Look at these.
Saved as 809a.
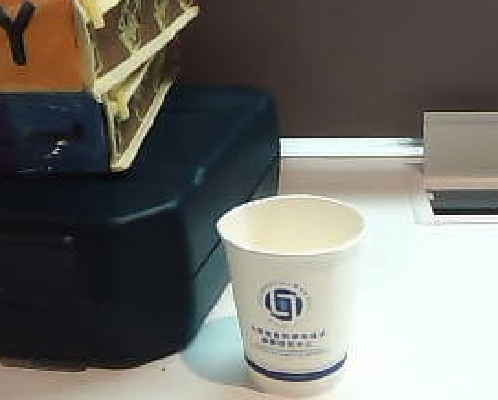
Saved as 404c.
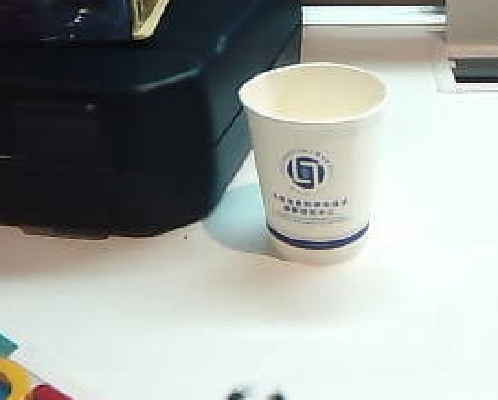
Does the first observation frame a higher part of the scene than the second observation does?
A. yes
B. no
A
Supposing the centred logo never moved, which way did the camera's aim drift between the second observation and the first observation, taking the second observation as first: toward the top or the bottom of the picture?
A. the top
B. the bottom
A
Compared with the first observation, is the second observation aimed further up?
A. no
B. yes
A
